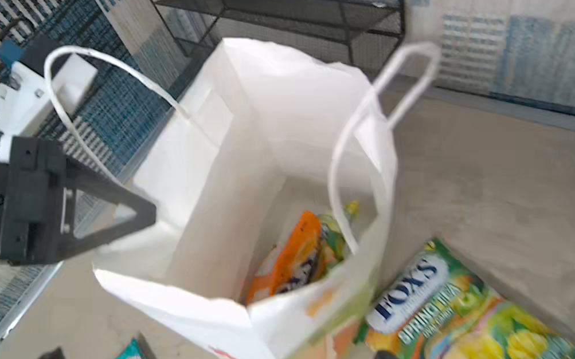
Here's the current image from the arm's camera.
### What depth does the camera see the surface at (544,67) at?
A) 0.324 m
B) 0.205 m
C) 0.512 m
C

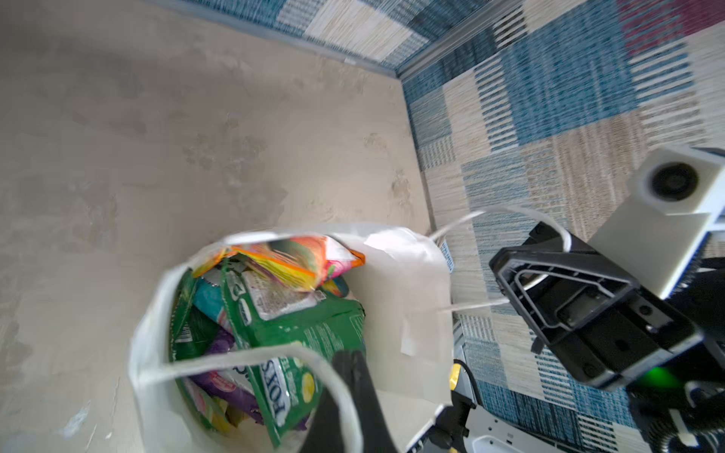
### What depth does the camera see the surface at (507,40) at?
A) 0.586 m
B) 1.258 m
A

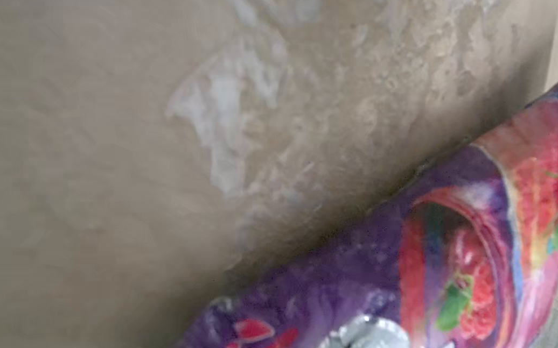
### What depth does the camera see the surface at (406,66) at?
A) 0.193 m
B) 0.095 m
B

